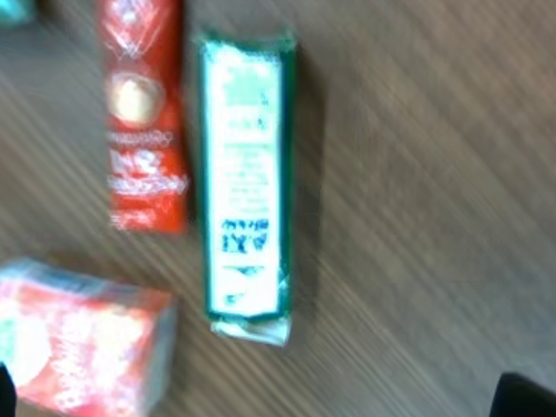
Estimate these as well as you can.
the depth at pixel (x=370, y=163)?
About 7.4 inches
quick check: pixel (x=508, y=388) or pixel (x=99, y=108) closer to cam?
Pixel (x=508, y=388)
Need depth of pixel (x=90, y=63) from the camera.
About 7.6 inches
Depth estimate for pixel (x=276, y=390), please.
About 8.6 inches
